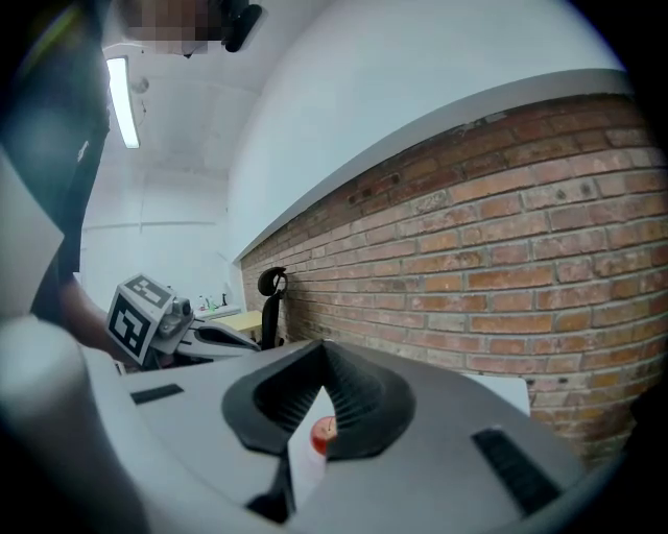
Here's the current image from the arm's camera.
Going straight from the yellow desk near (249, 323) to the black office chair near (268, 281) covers 26.3 in.
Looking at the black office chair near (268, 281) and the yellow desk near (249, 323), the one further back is the yellow desk.
